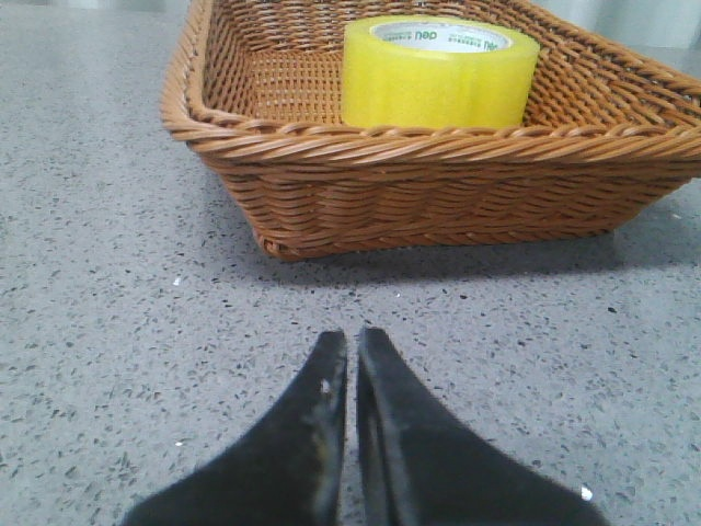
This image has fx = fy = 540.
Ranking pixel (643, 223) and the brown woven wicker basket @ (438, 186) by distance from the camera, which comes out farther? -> Pixel (643, 223) is more distant.
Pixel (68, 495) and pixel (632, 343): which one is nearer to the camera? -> Pretty sure it's pixel (68, 495).
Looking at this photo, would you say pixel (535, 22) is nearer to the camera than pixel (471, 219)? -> No
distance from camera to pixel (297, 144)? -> About 6.8 inches from the camera.
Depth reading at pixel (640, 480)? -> Roughly 6.3 inches from the viewpoint.
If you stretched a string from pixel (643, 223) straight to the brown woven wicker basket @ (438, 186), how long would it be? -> Around 5.7 inches.
